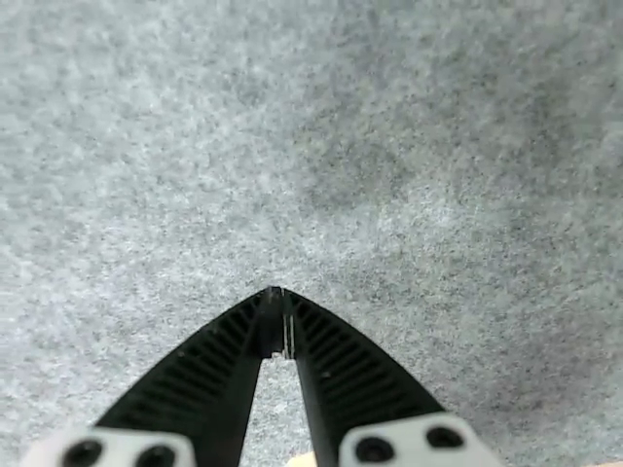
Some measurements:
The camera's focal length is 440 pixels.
Prompt: The spot at (x=341, y=221) — depth? Answer in a sentence.
Response: The z-distance from the camera to the spot at (x=341, y=221) is 14.3 centimeters.

Prompt: If you measured from the camera, would the spot at (x=214, y=22) or the spot at (x=269, y=194) be closer? Answer in a sentence.
Response: Looking at the spot at (x=214, y=22) and the spot at (x=269, y=194), what sits nearer the lens is the spot at (x=214, y=22).

Prompt: From the camera, how far is the spot at (x=438, y=154)? Answer in a sentence.
Response: The image puts the spot at (x=438, y=154) at a depth of 13.2 centimeters.

